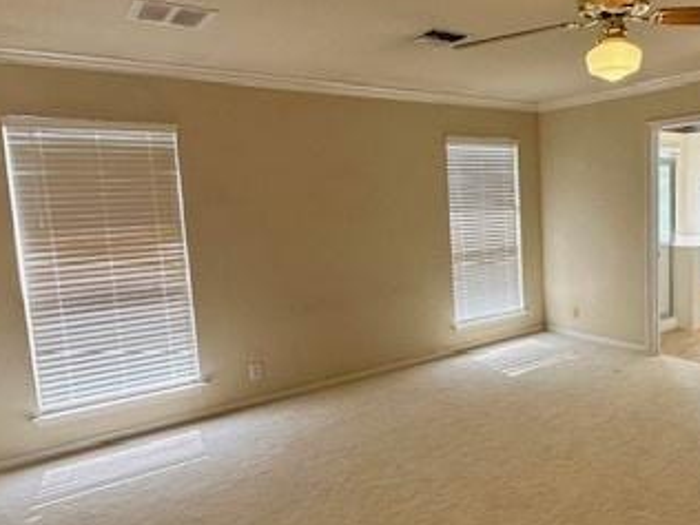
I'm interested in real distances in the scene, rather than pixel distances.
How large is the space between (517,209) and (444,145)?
108 centimetres

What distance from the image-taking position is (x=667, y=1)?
2535 mm

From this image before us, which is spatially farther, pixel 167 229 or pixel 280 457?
pixel 167 229

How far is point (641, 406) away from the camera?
3569mm

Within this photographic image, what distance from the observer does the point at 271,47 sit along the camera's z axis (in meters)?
3.64

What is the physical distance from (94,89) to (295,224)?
1.48 meters

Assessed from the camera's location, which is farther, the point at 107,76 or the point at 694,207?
the point at 694,207

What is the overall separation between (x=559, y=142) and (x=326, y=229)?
8.11 feet

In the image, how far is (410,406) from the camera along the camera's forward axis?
4098mm

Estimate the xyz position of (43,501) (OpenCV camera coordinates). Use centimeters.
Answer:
(-148, 122, 341)

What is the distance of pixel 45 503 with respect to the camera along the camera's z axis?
338 centimetres

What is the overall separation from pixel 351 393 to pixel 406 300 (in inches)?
38.1

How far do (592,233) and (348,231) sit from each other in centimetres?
229

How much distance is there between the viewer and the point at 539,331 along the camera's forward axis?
580 centimetres

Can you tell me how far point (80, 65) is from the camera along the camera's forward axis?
394cm

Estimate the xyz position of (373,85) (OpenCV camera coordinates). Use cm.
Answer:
(24, -141, 467)

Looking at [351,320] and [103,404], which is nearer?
[103,404]

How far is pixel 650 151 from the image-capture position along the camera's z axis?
4.46 meters

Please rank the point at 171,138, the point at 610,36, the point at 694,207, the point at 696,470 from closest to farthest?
the point at 610,36 → the point at 696,470 → the point at 171,138 → the point at 694,207

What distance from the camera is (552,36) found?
122 inches

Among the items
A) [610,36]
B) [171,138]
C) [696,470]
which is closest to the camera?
[610,36]

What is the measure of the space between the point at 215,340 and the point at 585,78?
3.40 m

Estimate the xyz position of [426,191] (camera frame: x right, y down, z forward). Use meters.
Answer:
(0.72, -0.63, 5.06)
